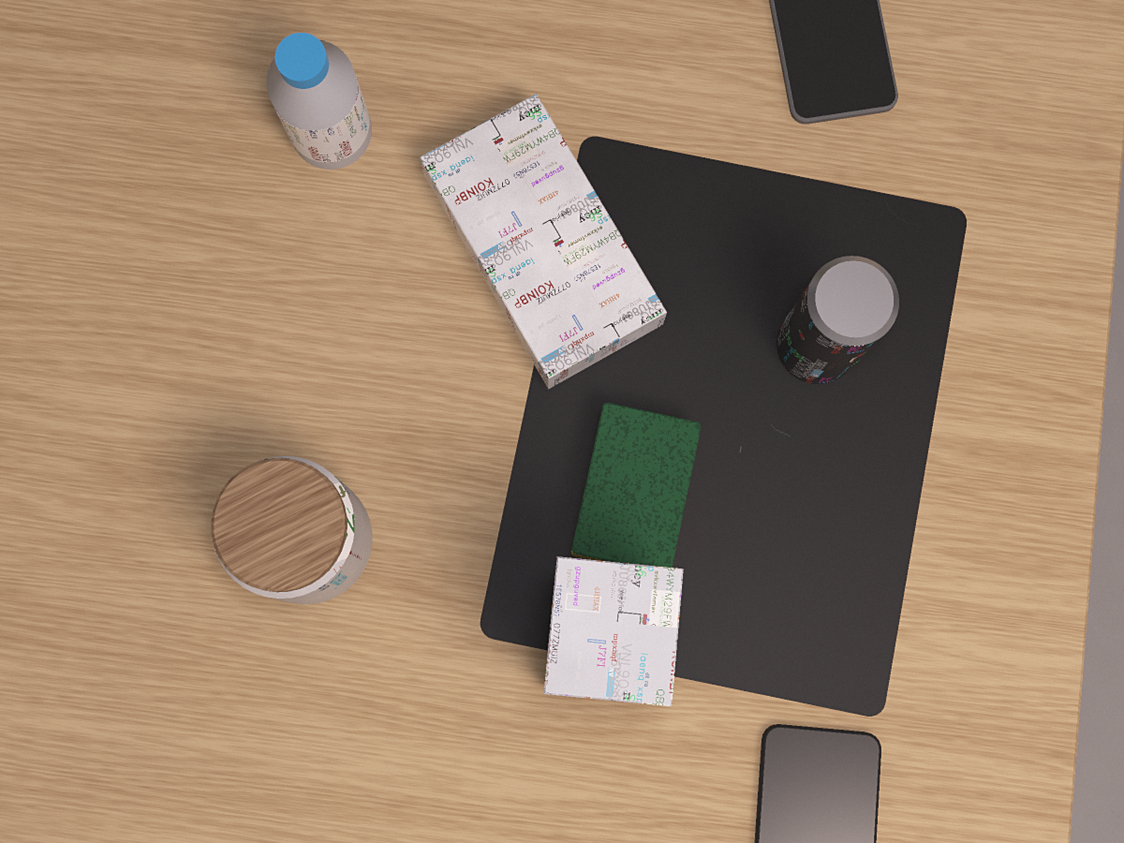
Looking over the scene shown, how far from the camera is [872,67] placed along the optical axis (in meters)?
1.053

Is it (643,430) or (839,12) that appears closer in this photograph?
(643,430)

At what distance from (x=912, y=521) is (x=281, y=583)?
406 millimetres

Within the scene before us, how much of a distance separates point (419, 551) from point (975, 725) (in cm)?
37.1

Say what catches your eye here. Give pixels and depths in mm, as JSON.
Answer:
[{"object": "sponge", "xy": [636, 487], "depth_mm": 983}, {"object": "box", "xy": [613, 631], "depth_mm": 813}]

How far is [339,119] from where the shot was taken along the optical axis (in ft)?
3.181

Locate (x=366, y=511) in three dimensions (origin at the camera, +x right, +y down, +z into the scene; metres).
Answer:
(-0.125, 0.058, 1.007)

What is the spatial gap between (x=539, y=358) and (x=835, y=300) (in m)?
0.195

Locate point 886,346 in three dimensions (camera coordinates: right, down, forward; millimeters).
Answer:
(213, -50, 1032)

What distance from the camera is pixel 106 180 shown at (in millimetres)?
1047

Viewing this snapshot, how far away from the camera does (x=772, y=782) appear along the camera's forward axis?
0.981m

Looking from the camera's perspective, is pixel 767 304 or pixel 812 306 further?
pixel 767 304

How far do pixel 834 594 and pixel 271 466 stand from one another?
36.7cm

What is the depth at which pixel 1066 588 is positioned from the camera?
1.009 metres

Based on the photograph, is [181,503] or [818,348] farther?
[181,503]

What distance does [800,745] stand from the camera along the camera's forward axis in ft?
3.232

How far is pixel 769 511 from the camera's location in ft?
3.329

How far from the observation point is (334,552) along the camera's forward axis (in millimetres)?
894
